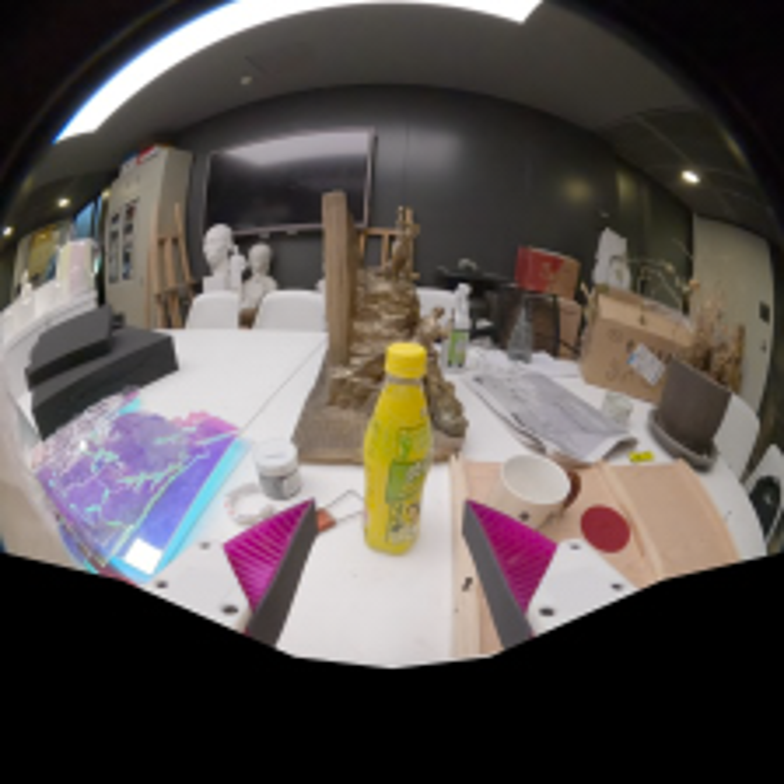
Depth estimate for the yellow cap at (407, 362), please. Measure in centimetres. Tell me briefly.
Close to 22.2 centimeters.

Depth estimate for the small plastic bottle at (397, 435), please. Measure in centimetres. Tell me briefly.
Close to 24.0 centimeters.

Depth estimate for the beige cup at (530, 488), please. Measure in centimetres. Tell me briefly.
Close to 33.4 centimeters.

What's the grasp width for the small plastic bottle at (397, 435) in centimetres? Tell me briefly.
The small plastic bottle at (397, 435): about 5.2 centimeters.

